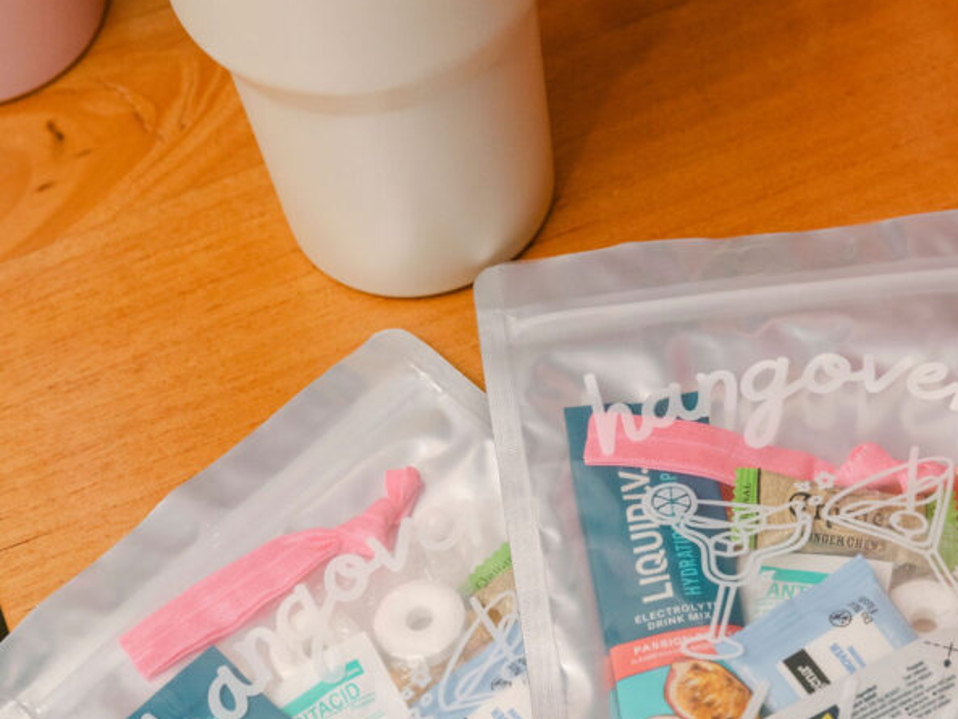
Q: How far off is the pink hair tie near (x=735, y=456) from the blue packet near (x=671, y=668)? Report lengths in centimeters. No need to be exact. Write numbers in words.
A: Seven centimetres.
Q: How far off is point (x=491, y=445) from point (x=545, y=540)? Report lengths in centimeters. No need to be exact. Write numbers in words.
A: Five centimetres.
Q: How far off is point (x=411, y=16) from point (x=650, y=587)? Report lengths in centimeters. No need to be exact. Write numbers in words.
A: Seventeen centimetres.
